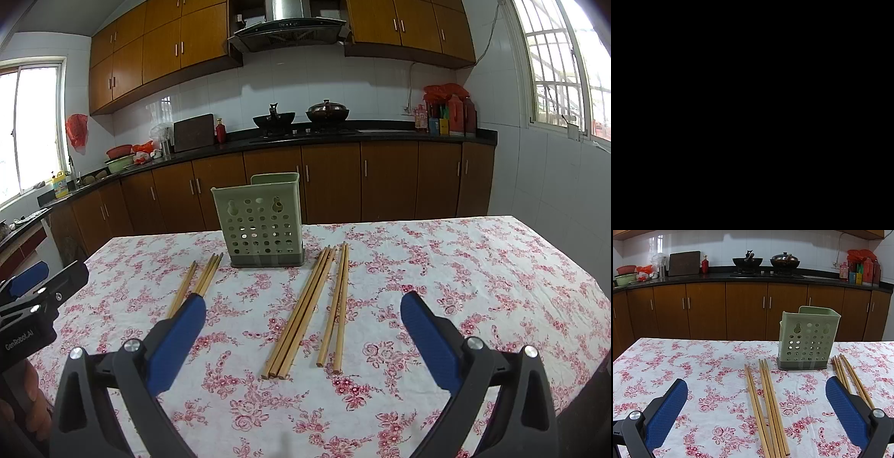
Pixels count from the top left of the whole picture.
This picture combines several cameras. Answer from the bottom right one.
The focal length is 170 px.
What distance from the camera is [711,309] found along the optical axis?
149.0 cm

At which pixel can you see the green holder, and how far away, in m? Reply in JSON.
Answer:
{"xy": [807, 342], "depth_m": 0.362}

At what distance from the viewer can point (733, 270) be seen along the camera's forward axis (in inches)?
72.50

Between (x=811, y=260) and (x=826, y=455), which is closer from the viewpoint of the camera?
(x=826, y=455)

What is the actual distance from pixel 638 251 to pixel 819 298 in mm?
2427

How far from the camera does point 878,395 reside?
285mm

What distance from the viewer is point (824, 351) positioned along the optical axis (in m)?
0.375

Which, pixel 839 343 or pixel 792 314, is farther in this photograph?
pixel 839 343

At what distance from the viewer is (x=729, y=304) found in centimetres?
147.4

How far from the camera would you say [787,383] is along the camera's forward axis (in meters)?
0.346

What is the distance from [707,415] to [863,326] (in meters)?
1.923

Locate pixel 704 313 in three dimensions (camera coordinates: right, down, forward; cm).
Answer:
(-46.0, -28.5, 149.9)

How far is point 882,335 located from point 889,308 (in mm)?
349

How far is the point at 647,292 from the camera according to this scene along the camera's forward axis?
54.04 inches

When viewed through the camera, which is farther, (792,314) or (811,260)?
(811,260)

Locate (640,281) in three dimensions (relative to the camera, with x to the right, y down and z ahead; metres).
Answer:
(-1.396, -0.741, 1.592)

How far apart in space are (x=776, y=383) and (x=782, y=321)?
0.134m

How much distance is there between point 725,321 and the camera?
1545 millimetres
